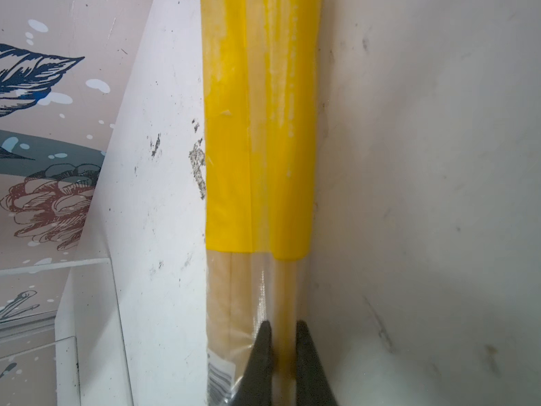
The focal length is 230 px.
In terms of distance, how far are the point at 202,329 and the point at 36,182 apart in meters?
0.452

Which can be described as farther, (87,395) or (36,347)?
(36,347)

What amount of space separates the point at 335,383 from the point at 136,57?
15.03 inches

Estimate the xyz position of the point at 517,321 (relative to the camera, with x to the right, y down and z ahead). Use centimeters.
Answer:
(7.2, 3.2, 6.4)

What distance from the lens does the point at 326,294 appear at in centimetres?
10.7

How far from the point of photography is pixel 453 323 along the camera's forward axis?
0.074 metres

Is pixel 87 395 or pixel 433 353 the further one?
pixel 87 395

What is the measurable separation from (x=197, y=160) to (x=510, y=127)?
7.18 inches

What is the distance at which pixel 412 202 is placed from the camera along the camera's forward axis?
0.083m

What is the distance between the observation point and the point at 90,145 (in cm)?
41.3

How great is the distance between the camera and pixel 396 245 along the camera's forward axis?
0.087m

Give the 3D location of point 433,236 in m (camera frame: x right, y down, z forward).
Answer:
(0.057, 0.011, 0.078)

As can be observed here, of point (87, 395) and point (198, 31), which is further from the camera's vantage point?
point (87, 395)

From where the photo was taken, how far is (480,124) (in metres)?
0.069

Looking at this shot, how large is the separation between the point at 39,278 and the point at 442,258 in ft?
2.763

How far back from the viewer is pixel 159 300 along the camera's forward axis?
231 mm

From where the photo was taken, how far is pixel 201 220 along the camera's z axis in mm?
184
